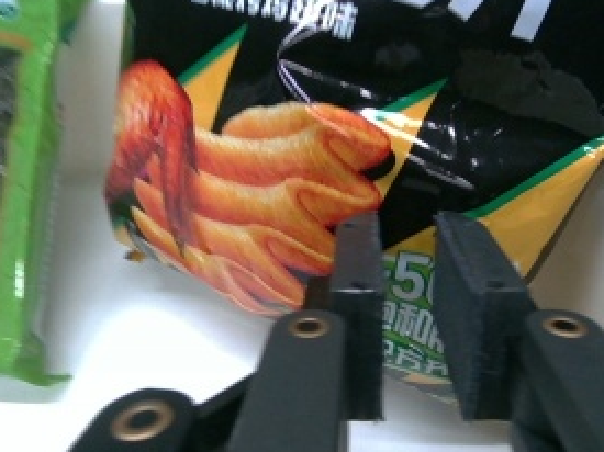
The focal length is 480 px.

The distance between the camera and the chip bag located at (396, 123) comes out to 10.9 centimeters.
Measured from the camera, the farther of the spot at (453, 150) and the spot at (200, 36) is the spot at (200, 36).
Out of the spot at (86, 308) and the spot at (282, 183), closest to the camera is the spot at (282, 183).
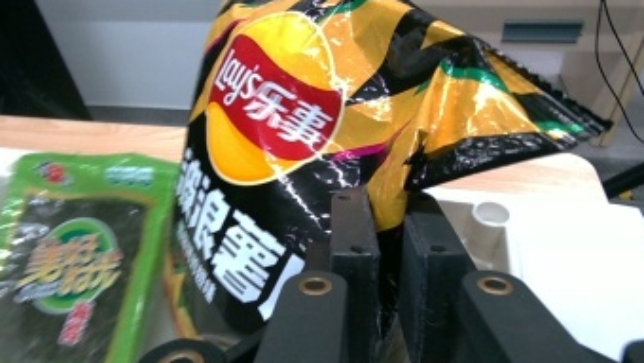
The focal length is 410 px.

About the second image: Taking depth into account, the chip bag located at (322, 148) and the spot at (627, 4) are 132.3 centimeters apart.
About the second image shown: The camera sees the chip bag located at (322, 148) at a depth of 11.8 centimeters.
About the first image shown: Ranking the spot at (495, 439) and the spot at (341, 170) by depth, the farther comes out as the spot at (495, 439).
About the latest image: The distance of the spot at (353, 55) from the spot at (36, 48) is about 154.6 centimeters.
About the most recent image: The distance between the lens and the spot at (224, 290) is 12.7 centimeters.
